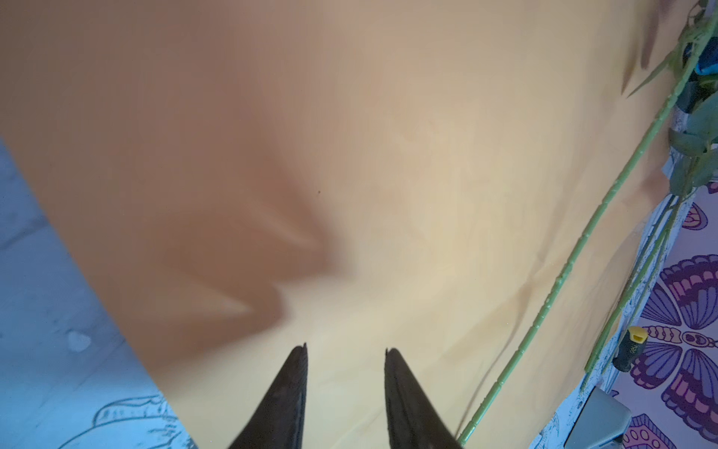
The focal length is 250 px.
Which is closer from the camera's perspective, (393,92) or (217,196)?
(217,196)

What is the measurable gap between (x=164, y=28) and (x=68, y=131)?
35 mm

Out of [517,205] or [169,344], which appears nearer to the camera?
[169,344]

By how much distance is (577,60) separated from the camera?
17.2 centimetres

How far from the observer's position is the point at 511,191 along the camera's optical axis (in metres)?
0.166

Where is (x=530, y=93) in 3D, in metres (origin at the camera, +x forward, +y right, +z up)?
(0.152, 0.113, 0.071)

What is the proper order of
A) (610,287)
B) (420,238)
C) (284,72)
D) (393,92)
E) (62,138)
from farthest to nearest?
(610,287) > (420,238) > (393,92) > (284,72) > (62,138)

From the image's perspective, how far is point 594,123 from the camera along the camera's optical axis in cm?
20.7

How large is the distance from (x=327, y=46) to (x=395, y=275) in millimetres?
99

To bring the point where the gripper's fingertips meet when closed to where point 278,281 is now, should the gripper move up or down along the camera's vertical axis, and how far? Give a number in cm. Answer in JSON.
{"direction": "up", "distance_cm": 2.7}

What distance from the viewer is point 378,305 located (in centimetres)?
13.1

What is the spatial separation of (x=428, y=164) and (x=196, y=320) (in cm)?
11.6

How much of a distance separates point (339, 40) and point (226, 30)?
3.7 cm

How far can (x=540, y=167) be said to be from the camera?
0.585 feet

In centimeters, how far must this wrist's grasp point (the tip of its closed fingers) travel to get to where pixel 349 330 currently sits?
3.2

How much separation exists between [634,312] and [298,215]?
72.3 cm

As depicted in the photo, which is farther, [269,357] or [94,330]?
[269,357]

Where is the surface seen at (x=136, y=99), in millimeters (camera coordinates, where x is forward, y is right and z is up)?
(68, -56, 30)

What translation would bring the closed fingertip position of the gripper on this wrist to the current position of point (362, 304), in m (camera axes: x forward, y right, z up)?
(0.032, 0.010, 0.011)

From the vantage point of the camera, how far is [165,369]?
0.089 m

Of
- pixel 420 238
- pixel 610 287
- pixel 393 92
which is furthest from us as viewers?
pixel 610 287

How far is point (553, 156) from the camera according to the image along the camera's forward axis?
0.184 metres

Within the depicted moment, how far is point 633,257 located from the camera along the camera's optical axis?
1.263 feet

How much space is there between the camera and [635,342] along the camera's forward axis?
44.8 centimetres

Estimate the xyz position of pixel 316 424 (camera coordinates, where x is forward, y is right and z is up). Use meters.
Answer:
(0.130, -0.014, -0.099)

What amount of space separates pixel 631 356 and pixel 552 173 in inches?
20.87

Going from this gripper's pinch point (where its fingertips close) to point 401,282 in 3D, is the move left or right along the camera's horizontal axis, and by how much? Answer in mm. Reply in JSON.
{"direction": "right", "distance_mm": 31}
